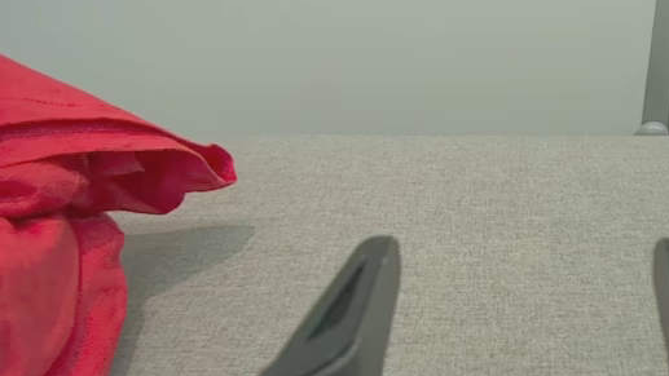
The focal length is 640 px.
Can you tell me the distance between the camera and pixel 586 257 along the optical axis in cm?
28.4

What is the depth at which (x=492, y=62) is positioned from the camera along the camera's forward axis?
2.217 ft

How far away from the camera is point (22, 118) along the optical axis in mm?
276

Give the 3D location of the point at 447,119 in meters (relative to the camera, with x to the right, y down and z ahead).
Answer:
(0.128, -0.079, 0.720)

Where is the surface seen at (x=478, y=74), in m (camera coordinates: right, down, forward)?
(0.156, -0.126, 0.685)

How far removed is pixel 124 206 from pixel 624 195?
0.830ft

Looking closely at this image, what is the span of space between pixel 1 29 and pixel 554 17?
58.3 cm

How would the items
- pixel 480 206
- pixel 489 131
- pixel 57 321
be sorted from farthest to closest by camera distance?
pixel 489 131
pixel 480 206
pixel 57 321

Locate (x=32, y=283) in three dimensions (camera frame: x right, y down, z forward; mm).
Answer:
(-98, 33, 243)

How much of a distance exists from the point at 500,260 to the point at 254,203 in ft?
0.49

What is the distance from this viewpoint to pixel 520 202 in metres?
0.34

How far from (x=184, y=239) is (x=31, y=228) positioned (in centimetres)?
9.5

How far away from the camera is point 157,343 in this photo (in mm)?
290

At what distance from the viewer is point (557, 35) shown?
0.65m

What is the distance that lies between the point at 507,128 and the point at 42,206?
1.756 feet

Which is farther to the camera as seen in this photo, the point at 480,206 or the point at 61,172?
the point at 480,206

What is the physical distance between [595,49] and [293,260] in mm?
472

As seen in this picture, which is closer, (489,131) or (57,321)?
(57,321)

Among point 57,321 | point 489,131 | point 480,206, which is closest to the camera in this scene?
point 57,321

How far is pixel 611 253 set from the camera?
284 millimetres

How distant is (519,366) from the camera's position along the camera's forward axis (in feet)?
0.78

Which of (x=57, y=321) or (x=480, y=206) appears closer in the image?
(x=57, y=321)

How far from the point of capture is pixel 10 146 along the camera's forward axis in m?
0.27
